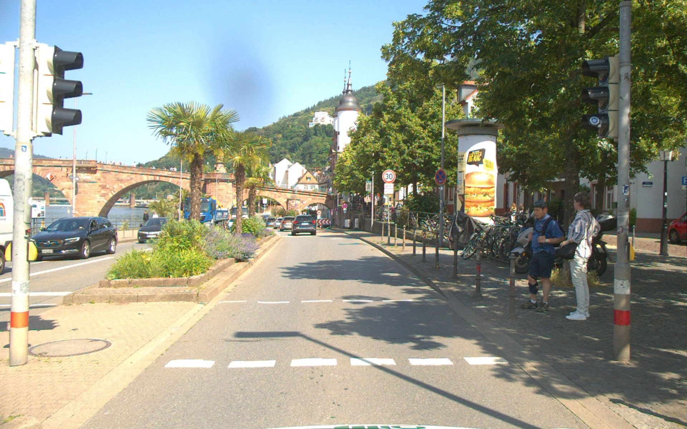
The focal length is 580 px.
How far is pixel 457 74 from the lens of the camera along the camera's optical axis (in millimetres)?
10482

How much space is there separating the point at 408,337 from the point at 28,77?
481 cm

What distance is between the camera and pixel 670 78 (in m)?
12.1

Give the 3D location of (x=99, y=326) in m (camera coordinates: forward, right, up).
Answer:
(7.77, -3.36, -1.48)

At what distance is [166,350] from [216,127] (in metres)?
9.54

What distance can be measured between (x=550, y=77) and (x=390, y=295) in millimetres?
5743

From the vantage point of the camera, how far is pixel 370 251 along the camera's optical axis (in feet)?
72.0

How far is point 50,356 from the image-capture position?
622 centimetres

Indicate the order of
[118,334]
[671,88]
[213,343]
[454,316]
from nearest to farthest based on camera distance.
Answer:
[213,343] < [118,334] < [454,316] < [671,88]

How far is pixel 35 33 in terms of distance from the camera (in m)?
5.36

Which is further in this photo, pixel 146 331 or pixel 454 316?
pixel 454 316

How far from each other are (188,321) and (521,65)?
22.5 ft

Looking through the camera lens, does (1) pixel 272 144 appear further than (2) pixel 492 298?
Yes

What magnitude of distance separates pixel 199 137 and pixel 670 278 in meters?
11.3

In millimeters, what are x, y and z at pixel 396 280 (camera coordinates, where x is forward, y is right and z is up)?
(12723, 1036, -1460)

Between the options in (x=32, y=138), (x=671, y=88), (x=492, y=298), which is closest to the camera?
(x=32, y=138)

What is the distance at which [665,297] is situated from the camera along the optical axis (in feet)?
32.2

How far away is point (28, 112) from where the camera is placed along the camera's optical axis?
5332mm

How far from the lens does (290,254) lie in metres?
20.8

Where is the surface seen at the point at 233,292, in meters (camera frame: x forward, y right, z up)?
(10.96, -2.20, -1.48)

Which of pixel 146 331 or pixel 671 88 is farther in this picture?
pixel 671 88

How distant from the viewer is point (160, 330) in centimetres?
744

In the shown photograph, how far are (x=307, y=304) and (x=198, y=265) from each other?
2890 mm
